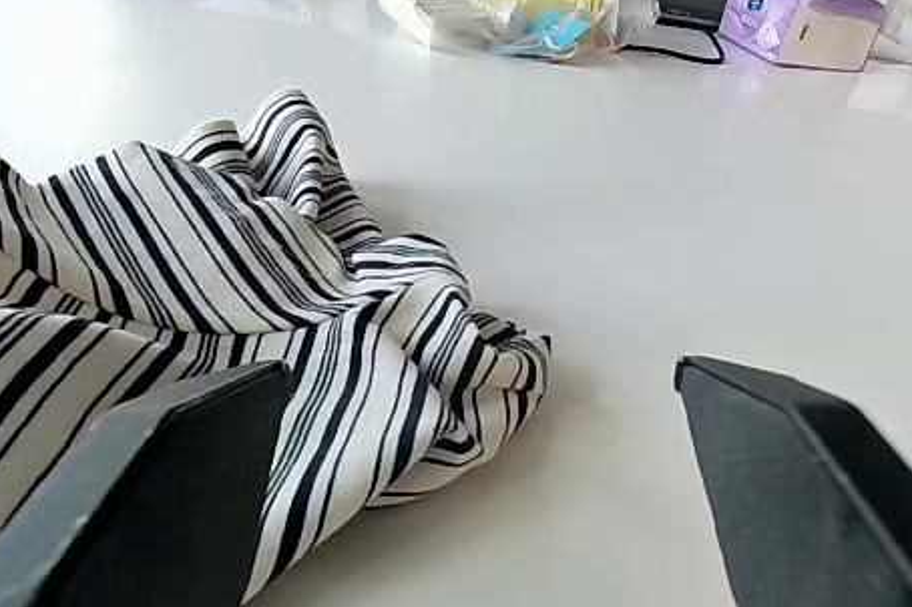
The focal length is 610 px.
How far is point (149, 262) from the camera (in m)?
0.185
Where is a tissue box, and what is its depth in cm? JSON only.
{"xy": [790, 21], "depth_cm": 56.7}
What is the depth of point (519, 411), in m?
0.169
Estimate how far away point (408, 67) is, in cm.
45.7
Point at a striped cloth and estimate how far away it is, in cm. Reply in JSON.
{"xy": [358, 302], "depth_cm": 18.1}
